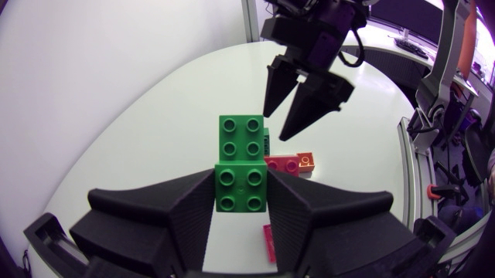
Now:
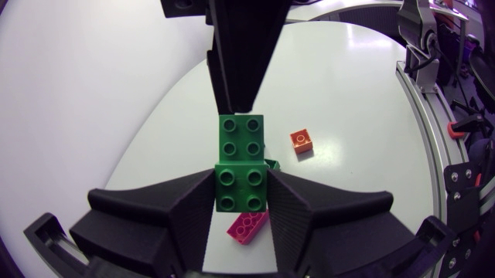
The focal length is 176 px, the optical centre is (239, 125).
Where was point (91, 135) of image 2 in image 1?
[90, 93]
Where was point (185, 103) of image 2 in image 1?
[193, 90]
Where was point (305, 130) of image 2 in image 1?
[310, 154]
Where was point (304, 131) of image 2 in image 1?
[309, 154]
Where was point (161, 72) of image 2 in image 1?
[175, 51]
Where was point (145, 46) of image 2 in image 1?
[169, 20]
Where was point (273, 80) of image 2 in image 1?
hidden
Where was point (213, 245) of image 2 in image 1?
hidden
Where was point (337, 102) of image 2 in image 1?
[341, 137]
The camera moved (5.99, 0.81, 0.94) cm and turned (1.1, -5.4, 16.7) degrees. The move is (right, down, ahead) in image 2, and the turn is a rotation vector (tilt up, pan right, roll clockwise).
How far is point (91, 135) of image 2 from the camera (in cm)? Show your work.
In image 1: (90, 93)
Lens distortion: too large to triangulate
Depth ~ 47.2 cm
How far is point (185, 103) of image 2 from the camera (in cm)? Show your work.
In image 1: (193, 90)
Lens distortion: small
Without the rotation = (193, 90) rotated by (-1.1, 5.4, -16.7) degrees = (203, 106)
Parallax in x = 203 - 185 = 18 px
Pixels from centre = 203 - 239 = -36 px
Depth = (focal length * move right - pixels from centre * move ahead) / parallax = (176 * 5.99 - (-36) * 0.94) / 18 = (1054.24 - (-33.84)) / 18 = 1088.08 / 18 = 60.4 cm
